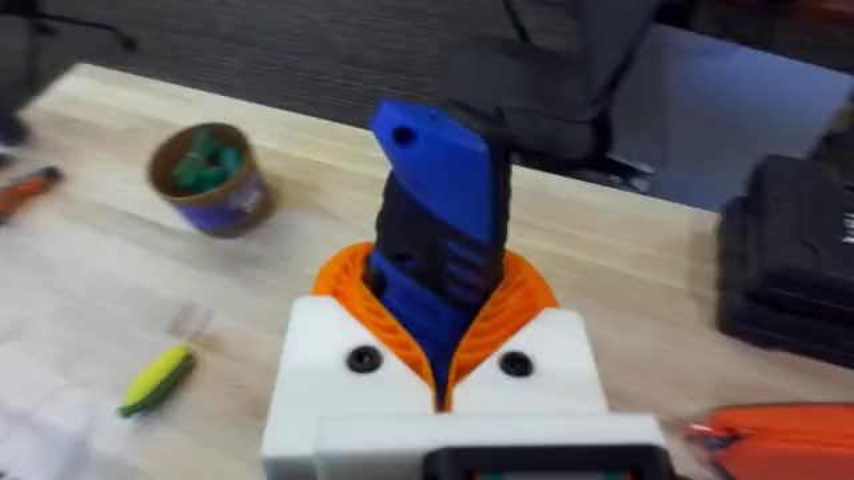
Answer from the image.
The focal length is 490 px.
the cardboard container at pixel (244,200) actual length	16.3 cm.
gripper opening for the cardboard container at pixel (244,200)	11.4 cm.
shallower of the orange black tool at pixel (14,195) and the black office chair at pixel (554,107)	The orange black tool.
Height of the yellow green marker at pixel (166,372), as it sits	3.1 cm.
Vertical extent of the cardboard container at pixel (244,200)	9.2 cm.
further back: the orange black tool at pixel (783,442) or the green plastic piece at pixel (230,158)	The green plastic piece.
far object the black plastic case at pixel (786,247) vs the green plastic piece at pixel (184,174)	The green plastic piece.
